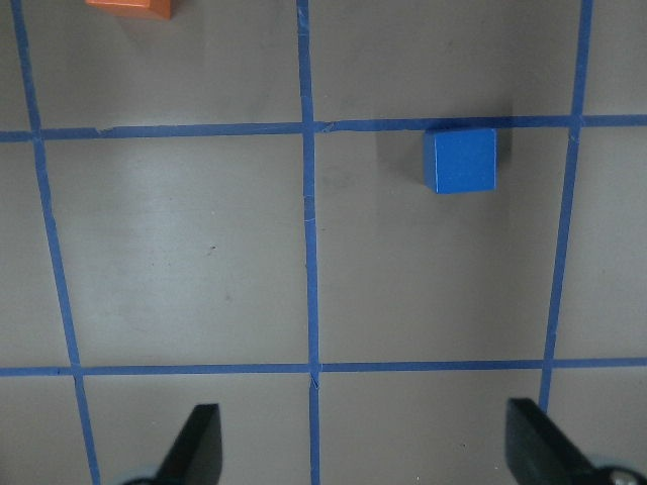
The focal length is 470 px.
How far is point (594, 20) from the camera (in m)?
0.393
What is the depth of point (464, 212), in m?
0.438
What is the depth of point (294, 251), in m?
0.450
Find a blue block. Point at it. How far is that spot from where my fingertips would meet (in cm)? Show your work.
Where the fingertips would meet: at (360, 413), depth ≈ 16.0 cm
Blue block: at (459, 157), depth ≈ 37.5 cm
Forward = object depth − fingertip depth = 37.5 − 16.0 = 21.5 cm
Right of the fingertips ≈ 9.5 cm
Down from the fingertips ≈ -12.7 cm
Distance = √(forward² + right² + down²) = √(21.5² + 9.5² + (-12.7)²) = 26.7 cm
